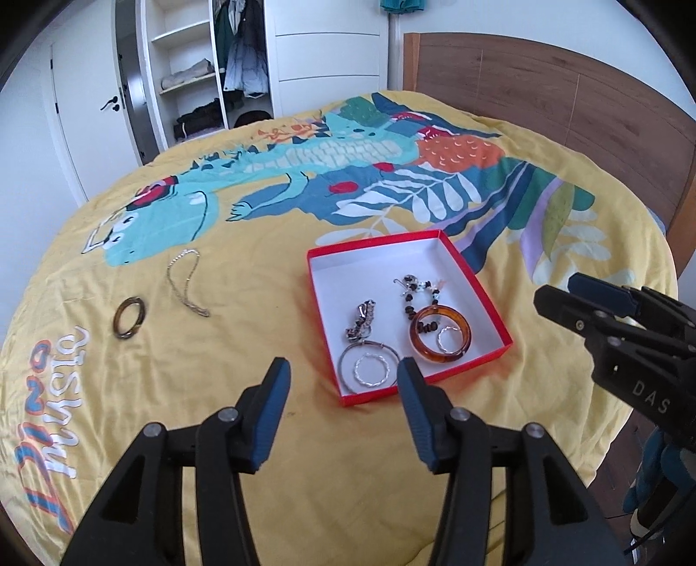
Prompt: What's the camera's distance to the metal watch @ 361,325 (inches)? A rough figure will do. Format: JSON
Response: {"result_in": 12}

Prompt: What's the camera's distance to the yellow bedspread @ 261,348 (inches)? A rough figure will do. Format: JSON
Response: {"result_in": 12}

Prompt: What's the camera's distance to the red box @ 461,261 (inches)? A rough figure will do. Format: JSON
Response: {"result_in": 13}

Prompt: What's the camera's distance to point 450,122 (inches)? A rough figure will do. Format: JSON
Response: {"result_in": 27}

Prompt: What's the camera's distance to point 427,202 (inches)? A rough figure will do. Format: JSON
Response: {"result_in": 19}

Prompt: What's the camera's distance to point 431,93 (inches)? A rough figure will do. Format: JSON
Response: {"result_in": 40}

